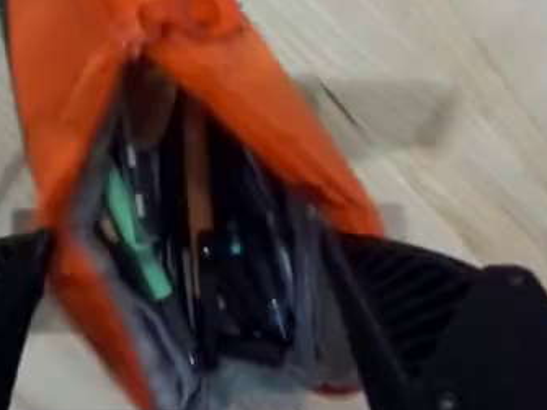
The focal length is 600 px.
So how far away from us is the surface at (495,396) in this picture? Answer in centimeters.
11 centimeters
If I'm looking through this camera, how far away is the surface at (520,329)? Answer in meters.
0.13 meters
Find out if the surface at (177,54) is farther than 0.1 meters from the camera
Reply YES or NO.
YES
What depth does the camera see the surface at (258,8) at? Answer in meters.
0.27 meters
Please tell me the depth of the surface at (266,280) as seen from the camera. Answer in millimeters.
263 millimeters
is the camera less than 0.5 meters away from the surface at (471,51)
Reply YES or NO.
YES
